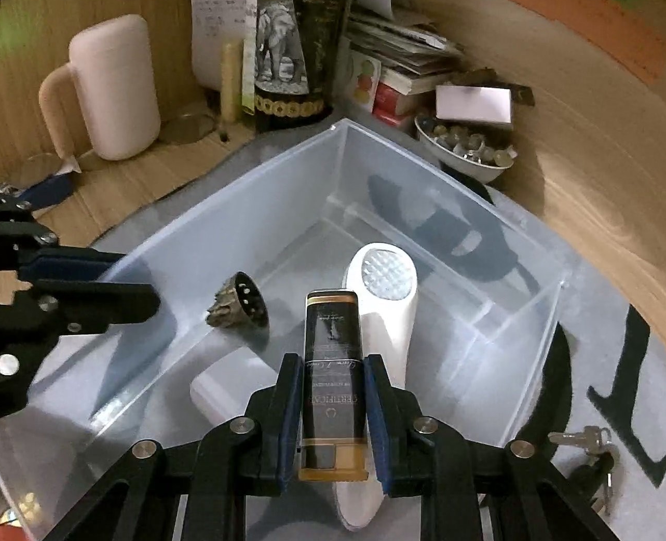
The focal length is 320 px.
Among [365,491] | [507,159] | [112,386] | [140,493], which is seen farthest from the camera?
[507,159]

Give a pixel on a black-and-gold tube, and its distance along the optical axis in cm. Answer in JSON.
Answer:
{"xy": [332, 358], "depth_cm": 11.4}

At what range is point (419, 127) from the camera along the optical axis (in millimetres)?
279

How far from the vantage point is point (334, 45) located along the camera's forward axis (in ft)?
0.72

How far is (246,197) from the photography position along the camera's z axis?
0.15 metres

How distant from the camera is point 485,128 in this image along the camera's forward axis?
0.894 ft

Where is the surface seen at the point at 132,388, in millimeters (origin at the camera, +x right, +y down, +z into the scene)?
(-114, 65, 148)

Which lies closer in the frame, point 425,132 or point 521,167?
point 425,132

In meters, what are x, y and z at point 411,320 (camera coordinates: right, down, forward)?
(0.040, 0.025, 0.160)

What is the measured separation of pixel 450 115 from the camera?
26.3 centimetres

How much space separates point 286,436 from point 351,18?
1.014ft

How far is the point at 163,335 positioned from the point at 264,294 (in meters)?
0.07

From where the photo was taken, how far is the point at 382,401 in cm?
8.7

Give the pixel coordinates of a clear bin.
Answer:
(245, 213)

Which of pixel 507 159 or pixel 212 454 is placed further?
pixel 507 159

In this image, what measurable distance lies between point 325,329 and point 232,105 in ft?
1.01

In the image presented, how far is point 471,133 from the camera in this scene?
268mm

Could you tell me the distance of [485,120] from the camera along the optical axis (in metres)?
0.25

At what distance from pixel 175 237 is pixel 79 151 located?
298mm
